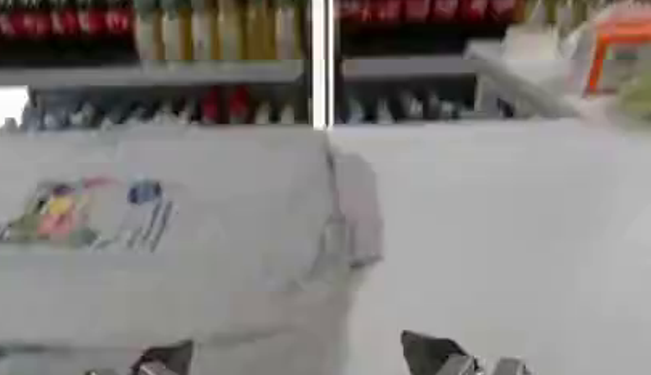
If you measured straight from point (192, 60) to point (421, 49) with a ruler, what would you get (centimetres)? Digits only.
59.2
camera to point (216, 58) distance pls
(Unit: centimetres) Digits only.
139.7
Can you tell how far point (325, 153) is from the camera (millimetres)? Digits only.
597
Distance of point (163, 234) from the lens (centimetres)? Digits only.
43.0
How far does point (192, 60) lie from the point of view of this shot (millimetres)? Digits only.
1402
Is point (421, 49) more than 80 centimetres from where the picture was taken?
Yes
